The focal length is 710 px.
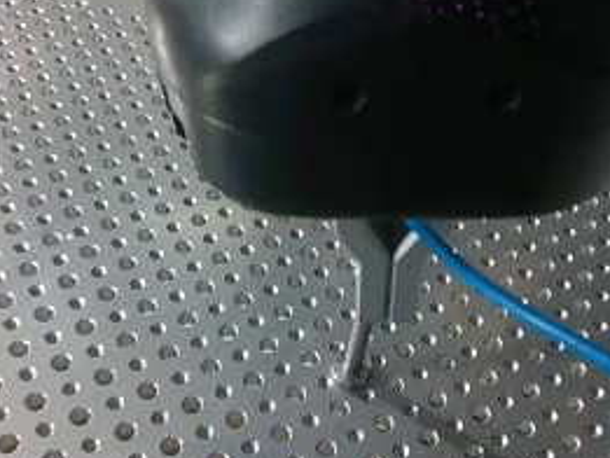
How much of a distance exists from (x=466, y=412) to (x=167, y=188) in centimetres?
19.5

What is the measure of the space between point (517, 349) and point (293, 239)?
125 mm

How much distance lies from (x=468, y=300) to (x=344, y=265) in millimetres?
65

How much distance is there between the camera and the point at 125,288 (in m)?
0.340

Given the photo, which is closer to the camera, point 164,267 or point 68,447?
point 68,447

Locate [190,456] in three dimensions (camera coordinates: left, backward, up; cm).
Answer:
(4.7, -28.6, -9.3)

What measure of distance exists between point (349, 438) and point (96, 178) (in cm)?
19.5

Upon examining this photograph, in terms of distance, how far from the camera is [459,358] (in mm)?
328

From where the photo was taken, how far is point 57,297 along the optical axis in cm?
33.3

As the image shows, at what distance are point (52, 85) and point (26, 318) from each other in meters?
0.169

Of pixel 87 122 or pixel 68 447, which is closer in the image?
pixel 68 447

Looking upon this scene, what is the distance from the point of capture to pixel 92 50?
46.2 cm

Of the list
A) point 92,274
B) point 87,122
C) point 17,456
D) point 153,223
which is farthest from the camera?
point 87,122

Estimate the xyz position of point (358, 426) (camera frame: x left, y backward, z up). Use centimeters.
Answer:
(-2.3, -30.1, -8.5)

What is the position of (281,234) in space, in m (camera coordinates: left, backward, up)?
(0.012, -0.371, -0.003)

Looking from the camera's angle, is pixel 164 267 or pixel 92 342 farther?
pixel 164 267

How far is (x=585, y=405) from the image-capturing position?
316 mm

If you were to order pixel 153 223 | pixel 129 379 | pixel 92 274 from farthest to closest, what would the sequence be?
pixel 153 223, pixel 92 274, pixel 129 379

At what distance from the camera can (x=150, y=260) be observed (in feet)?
1.159

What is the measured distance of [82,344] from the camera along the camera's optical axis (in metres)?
0.318

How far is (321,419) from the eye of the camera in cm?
30.2

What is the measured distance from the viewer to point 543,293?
362 millimetres

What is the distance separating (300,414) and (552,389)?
0.118 meters
